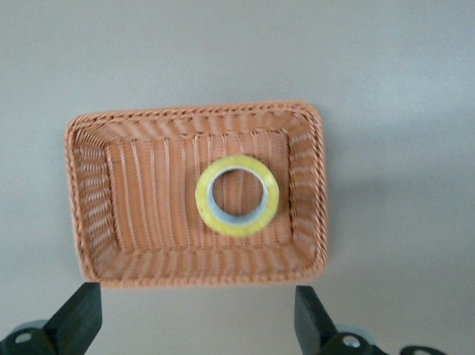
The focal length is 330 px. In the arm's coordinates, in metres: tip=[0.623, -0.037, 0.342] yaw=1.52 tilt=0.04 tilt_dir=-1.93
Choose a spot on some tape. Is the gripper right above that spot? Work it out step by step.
Tape: pixel (223, 222)
Spot straight below the gripper: (221, 203)
Error right in the picture ~ 0.004 m
Error up in the picture ~ -0.019 m
Picture right, in the arm's axes = (cos(yaw), sin(yaw)) = (cos(1.52), sin(1.52)) = (0.051, 0.999)
Picture up, in the arm's axes = (-sin(yaw), cos(yaw)) = (-0.999, 0.051)
Move = error right * picture right + error up * picture up = 0.004 * (0.051, 0.999) + (-0.019) * (-0.999, 0.051) = (0.019, 0.003) m
New position = tip + move = (0.623, -0.037) + (0.019, 0.003) = (0.642, -0.034) m
Length of the move = sqrt(0.019**2 + 0.003**2) = 0.019 m
Lined up (within 0.02 m)? 0.019 < 0.02, so yes
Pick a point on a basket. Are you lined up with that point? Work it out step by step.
Basket: pixel (136, 163)
Spot straight below the gripper: (221, 203)
Error right in the picture ~ -0.127 m
Error up in the picture ~ 0.064 m
Picture right, in the arm's axes = (cos(yaw), sin(yaw)) = (cos(1.52), sin(1.52)) = (0.051, 0.999)
Picture up, in the arm's axes = (-sin(yaw), cos(yaw)) = (-0.999, 0.051)
Move = error right * picture right + error up * picture up = -0.127 * (0.051, 0.999) + 0.064 * (-0.999, 0.051) = (-0.070, -0.124) m
New position = tip + move = (0.623, -0.037) + (-0.070, -0.124) = (0.553, -0.161) m
Length of the move = sqrt((-0.070)**2 + (-0.124)**2) = 0.142 m
Lined up (within 0.02 m)? 0.142 >= 0.02, so no
